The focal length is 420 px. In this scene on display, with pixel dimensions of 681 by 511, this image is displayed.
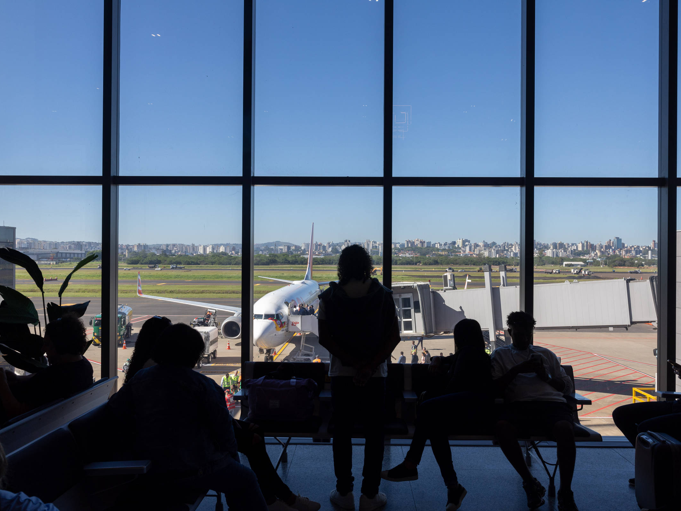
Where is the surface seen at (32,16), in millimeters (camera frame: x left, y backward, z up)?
(2851, -3955, 2213)

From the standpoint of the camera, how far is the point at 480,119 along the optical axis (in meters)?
3.85

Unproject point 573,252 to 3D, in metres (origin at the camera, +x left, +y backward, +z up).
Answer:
(-2.19, -3.87, 0.03)

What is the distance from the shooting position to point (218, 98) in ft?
12.7

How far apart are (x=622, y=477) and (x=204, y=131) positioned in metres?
4.35

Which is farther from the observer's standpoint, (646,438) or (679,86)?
(679,86)

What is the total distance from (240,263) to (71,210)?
1.65 metres

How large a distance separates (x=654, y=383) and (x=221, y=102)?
4755 millimetres

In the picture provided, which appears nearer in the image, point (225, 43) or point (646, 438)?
point (646, 438)

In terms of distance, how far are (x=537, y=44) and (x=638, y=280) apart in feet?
7.90

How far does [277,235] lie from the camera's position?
3978mm

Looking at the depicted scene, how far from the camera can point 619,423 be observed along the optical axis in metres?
2.81

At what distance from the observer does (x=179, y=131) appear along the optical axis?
3.88 meters

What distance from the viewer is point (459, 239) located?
3977mm

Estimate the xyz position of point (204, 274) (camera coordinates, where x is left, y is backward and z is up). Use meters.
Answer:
(1.29, -4.03, -0.18)

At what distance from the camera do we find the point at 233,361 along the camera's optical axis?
3837 millimetres

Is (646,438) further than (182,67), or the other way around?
(182,67)

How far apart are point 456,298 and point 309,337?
1603 mm

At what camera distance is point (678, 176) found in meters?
3.71

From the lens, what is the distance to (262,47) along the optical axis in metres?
3.88

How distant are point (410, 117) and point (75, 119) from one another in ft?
10.0
